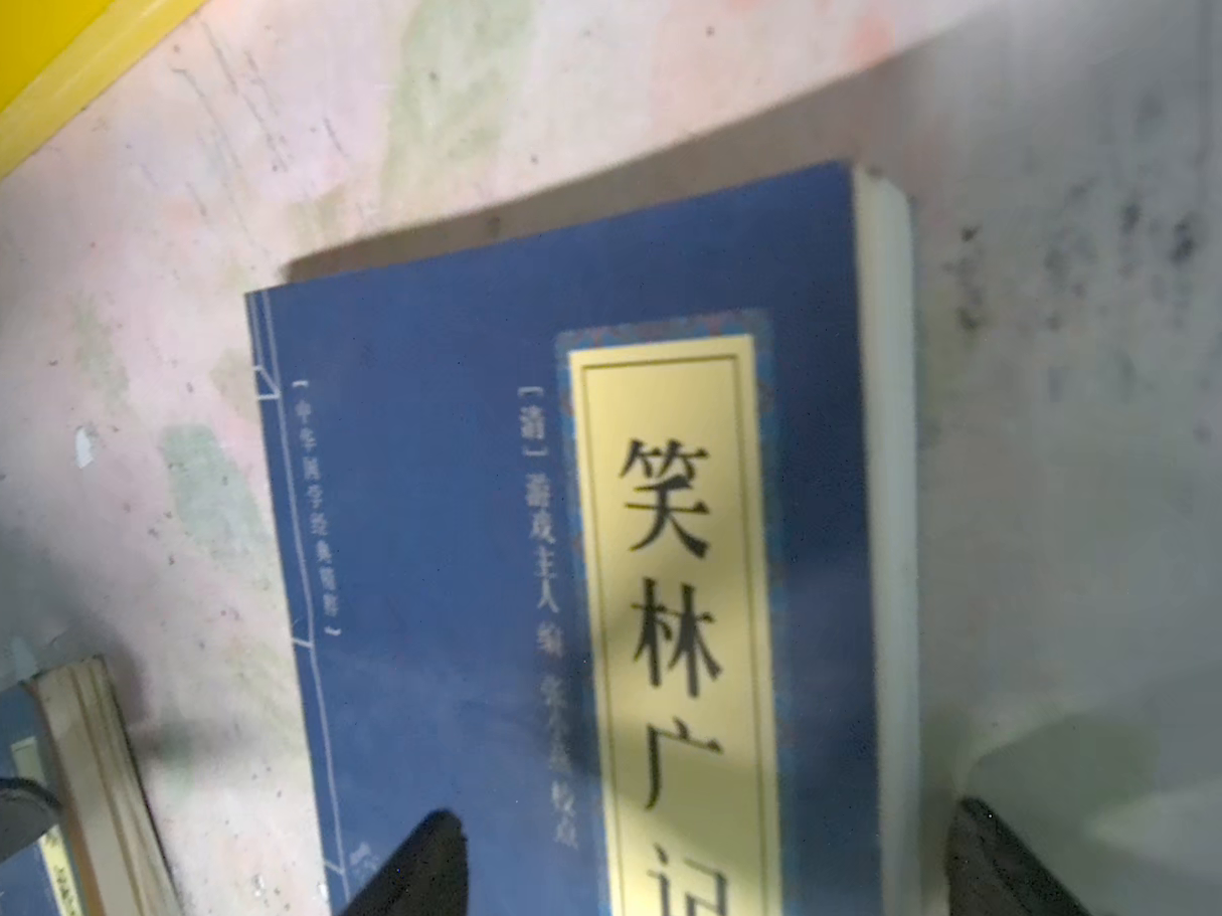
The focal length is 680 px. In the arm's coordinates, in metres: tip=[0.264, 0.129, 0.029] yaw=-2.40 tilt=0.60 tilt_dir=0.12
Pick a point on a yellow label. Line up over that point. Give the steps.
Yellow label: pixel (661, 398)
Where the gripper would land: (685, 842)
Offset right in the picture ~ 0.000 m
Offset up in the picture ~ 0.057 m
Picture right, in the arm's axes = (cos(yaw), sin(yaw)) = (cos(-2.40), sin(-2.40)) = (-0.737, -0.675)
Picture up, in the arm's axes = (-sin(yaw), cos(yaw)) = (0.675, -0.737)
Move = offset right * picture right + offset up * picture up = 0.000 * (-0.737, -0.675) + 0.057 * (0.675, -0.737) = (0.038, -0.042) m
Goal = tip + move = (0.264, 0.129) + (0.038, -0.042) = (0.302, 0.087) m
Distance to move = sqrt(0.038**2 + (-0.042)**2) = 0.057 m
Already lined up (within 0.02 m)? 0.057 >= 0.02, so no
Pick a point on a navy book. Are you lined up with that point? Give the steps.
Navy book: pixel (593, 440)
Where the gripper would land: (685, 842)
Offset right in the picture ~ -0.012 m
Offset up in the picture ~ 0.052 m
Picture right, in the arm's axes = (cos(yaw), sin(yaw)) = (cos(-2.40), sin(-2.40)) = (-0.737, -0.675)
Picture up, in the arm's axes = (-sin(yaw), cos(yaw)) = (0.675, -0.737)
Move = offset right * picture right + offset up * picture up = -0.012 * (-0.737, -0.675) + 0.052 * (0.675, -0.737) = (0.044, -0.030) m
Goal = tip + move = (0.264, 0.129) + (0.044, -0.030) = (0.308, 0.099) m
Distance to move = sqrt(0.044**2 + (-0.030)**2) = 0.053 m
Lined up (within 0.02 m)? 0.053 >= 0.02, so no
